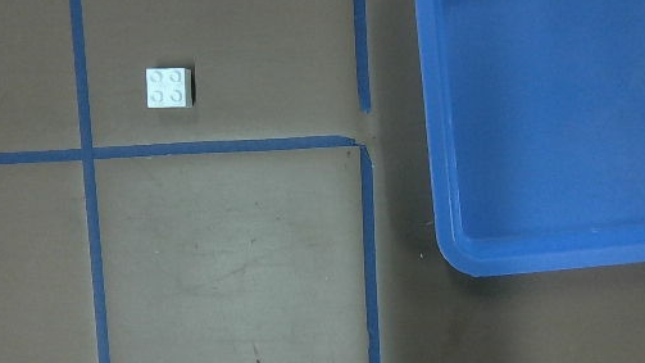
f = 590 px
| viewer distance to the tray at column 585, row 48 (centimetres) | 49.3 |
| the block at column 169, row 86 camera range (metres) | 0.497 |
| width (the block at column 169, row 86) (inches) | 1.5 |
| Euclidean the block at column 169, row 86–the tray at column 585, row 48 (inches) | 13.6 |
